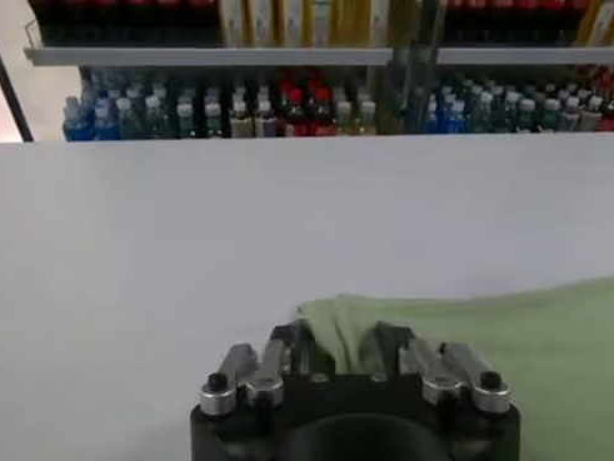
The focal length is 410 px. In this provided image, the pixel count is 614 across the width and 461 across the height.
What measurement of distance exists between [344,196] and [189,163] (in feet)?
0.49

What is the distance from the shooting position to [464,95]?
4.035 ft

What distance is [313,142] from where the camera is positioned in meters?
0.42

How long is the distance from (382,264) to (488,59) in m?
1.04

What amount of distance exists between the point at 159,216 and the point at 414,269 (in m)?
0.19

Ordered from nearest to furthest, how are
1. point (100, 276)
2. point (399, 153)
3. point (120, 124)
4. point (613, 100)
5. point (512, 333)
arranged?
1. point (512, 333)
2. point (100, 276)
3. point (399, 153)
4. point (120, 124)
5. point (613, 100)

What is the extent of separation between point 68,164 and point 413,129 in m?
0.87

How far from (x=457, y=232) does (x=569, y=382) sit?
13.1 centimetres

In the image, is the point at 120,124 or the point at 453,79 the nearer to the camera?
the point at 120,124

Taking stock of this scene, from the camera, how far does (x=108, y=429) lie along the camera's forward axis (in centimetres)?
18.7

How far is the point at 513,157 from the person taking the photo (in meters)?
0.41

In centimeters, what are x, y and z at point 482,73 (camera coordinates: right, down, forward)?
(56.9, -50.8, 132.7)

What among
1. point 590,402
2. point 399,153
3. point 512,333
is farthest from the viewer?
point 399,153

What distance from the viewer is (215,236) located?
0.983ft

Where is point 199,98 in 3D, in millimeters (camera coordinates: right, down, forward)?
(-302, -371, 1173)

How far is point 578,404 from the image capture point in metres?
0.20

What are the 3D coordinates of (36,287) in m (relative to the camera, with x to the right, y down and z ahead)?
(-0.167, 0.035, 0.256)

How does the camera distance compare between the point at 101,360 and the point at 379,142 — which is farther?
the point at 379,142

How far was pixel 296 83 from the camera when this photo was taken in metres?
1.20

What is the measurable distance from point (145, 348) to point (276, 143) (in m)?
0.26

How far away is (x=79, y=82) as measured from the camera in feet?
4.71

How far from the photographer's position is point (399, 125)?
1075mm

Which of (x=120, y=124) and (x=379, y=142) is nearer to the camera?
(x=379, y=142)
